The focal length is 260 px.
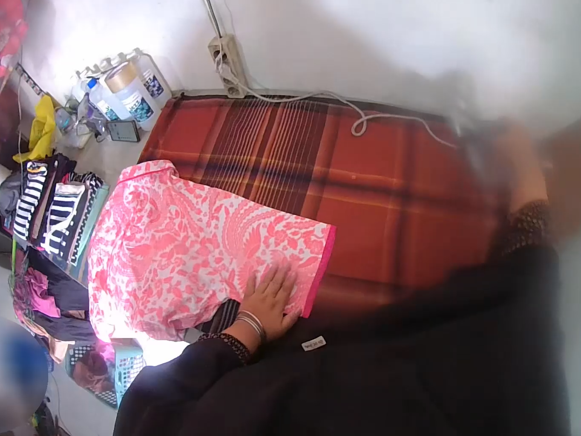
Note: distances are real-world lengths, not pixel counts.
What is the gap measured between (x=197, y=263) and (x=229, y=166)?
0.789 ft

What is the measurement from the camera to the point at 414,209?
50.3 centimetres

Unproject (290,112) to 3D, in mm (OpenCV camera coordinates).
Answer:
(-3, -268, 632)

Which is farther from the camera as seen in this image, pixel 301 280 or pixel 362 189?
pixel 362 189

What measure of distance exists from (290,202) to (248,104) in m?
0.33

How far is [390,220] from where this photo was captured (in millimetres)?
508

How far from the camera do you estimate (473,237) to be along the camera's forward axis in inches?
17.51

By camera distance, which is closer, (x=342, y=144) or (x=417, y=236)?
(x=417, y=236)

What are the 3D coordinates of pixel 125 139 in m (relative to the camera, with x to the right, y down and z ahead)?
(-0.552, -0.255, 0.716)

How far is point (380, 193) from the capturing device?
1.764ft

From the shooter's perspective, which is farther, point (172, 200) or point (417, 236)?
point (172, 200)

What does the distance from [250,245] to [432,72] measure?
572 mm

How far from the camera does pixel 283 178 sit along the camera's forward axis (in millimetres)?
578

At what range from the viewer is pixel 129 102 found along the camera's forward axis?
1.922ft

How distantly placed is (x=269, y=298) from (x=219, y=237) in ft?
0.56

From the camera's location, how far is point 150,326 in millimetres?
426

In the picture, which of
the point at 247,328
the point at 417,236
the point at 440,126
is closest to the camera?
the point at 247,328

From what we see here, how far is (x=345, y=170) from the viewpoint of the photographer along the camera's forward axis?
1.833ft

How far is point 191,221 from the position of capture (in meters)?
0.56

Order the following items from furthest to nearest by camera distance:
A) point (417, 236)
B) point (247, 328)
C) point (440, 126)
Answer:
1. point (440, 126)
2. point (417, 236)
3. point (247, 328)

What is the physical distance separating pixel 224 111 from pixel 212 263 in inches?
16.44

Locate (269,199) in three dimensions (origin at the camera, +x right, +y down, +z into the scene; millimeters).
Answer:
(-45, -38, 563)

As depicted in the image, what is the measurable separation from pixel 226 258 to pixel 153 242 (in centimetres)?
19.3
